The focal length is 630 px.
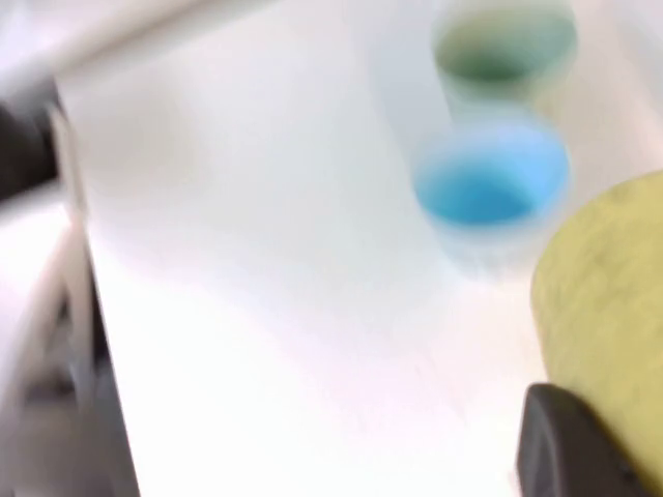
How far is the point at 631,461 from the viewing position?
0.090 metres

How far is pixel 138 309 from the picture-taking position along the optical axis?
0.441 metres

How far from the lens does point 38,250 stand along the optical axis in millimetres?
471

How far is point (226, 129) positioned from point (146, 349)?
17.5cm

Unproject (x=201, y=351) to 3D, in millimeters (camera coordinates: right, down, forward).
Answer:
(-84, 59, 413)

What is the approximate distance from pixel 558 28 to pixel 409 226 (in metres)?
0.143

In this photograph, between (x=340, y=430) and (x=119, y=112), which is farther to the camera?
(x=119, y=112)

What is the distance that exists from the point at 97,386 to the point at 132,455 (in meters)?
0.061

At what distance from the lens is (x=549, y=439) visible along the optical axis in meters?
0.095

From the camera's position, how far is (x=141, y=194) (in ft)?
1.575

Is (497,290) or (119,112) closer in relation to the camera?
(497,290)

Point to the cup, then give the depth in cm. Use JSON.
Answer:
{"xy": [611, 300], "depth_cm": 10.3}

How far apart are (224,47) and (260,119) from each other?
84 millimetres

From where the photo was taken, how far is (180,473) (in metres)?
0.387

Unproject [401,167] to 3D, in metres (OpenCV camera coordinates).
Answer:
(0.049, -0.064, 0.426)

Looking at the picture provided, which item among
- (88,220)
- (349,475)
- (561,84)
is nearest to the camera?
(349,475)

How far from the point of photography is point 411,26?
47.7 centimetres

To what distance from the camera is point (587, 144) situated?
1.298 ft
